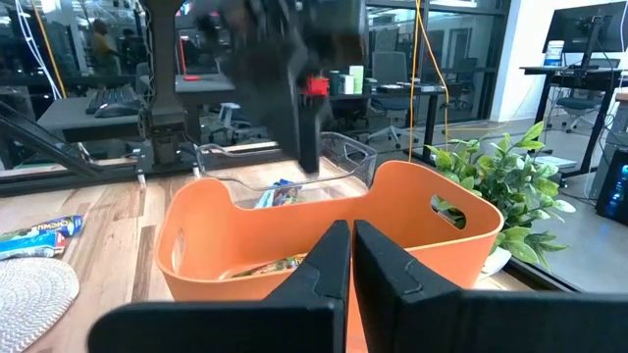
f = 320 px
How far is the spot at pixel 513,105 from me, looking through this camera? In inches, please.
187.8 in
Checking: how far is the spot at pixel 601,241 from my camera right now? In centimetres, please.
199.8 cm
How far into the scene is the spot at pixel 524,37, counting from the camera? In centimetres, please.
443.3 cm
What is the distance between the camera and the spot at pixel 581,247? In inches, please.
76.3 in
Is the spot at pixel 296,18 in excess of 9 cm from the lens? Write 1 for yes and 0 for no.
1
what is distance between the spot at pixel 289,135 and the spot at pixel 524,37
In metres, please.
5.443 m
